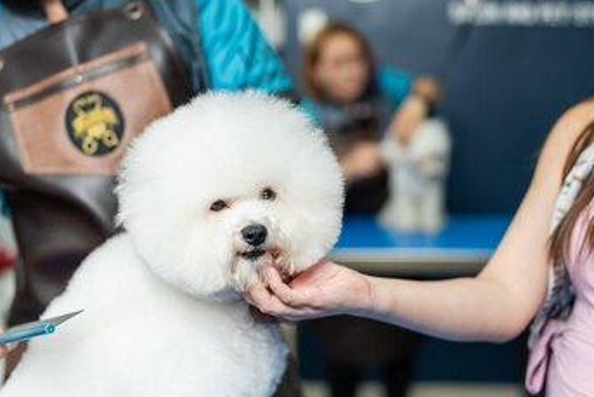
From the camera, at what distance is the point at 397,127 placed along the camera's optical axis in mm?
3752

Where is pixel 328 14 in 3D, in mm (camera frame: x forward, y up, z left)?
(4224, 735, -125)

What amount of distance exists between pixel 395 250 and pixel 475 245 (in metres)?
0.27

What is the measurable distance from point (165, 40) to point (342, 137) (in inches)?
90.6

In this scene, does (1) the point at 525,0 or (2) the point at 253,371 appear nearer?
(2) the point at 253,371

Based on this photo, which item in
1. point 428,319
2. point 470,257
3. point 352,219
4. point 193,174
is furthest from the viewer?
point 352,219

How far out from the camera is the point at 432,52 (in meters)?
4.21

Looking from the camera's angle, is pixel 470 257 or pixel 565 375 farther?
pixel 470 257

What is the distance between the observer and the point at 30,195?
1.39m

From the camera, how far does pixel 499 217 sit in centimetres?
413

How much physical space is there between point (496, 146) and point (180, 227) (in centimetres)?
339

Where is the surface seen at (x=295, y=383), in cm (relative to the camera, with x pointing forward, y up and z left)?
(159, -28, 0)

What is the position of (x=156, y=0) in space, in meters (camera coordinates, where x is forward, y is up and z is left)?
(1.42, 0.26, 0.19)

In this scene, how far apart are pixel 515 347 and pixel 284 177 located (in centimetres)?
291

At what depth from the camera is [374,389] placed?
4.12m

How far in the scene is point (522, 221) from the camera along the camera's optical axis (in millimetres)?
1322

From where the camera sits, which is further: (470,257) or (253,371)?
(470,257)

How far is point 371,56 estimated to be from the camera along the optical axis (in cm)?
380

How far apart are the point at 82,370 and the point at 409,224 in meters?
2.61

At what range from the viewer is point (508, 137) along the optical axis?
424cm

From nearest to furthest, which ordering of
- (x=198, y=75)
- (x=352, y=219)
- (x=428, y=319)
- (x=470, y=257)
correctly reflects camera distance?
(x=428, y=319) → (x=198, y=75) → (x=470, y=257) → (x=352, y=219)

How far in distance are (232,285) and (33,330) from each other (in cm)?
19

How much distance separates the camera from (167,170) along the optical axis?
3.32ft
